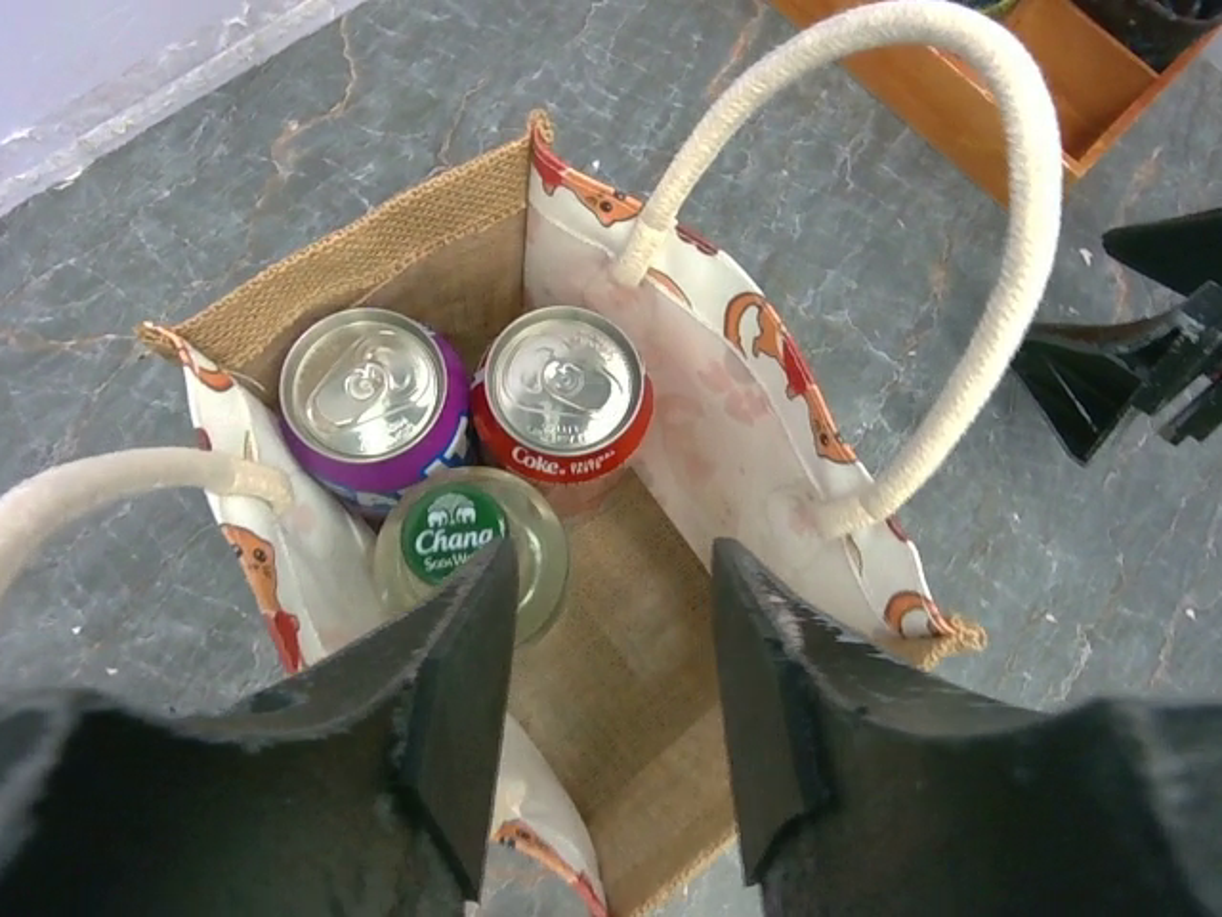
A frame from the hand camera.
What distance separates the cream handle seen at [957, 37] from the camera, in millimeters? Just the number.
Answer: 150
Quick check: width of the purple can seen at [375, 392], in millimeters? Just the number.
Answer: 63
